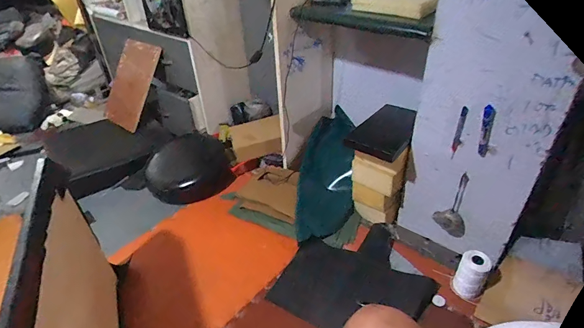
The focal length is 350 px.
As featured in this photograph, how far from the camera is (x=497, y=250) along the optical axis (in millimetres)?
971

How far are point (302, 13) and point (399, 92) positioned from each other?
1.374ft

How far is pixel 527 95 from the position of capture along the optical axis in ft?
2.531

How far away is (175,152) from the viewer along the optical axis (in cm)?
149.6

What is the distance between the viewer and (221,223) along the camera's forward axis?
1.219 metres

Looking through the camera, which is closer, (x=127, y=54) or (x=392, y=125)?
(x=392, y=125)

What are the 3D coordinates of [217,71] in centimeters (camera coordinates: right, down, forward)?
(-31.6, -39.3, 147.9)

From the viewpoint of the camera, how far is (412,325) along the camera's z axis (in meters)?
0.521

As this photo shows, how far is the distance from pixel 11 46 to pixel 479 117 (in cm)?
226.8

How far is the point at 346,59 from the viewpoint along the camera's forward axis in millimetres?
1190

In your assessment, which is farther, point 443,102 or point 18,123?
point 18,123

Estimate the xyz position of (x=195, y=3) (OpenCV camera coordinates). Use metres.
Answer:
(-0.362, -0.602, 1.313)

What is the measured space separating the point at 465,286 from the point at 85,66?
7.074 feet

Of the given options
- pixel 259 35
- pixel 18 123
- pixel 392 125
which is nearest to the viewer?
pixel 392 125

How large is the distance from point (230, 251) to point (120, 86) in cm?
97.3

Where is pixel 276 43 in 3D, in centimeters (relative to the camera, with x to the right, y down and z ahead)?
(-4.7, -37.7, 109.1)

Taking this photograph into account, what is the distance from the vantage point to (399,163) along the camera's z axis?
103.6 cm

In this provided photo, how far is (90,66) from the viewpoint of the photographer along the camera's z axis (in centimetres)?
201.4

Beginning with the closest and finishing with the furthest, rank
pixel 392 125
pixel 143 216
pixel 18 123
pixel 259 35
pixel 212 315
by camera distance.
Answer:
1. pixel 212 315
2. pixel 392 125
3. pixel 143 216
4. pixel 259 35
5. pixel 18 123

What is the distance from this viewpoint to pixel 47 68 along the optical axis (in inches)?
75.11

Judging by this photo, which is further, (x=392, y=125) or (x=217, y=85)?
(x=217, y=85)

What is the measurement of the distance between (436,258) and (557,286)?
0.335 metres

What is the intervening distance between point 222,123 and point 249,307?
35.05 inches
